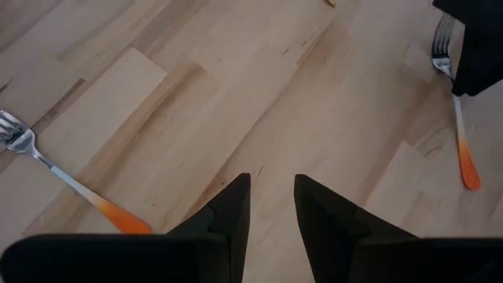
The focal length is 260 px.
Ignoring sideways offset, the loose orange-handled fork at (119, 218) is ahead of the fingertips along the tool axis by 83mm.
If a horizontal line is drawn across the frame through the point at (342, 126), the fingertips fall below it.
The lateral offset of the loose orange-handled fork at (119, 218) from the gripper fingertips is 124mm to the left.
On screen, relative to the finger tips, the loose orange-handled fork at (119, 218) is lower.
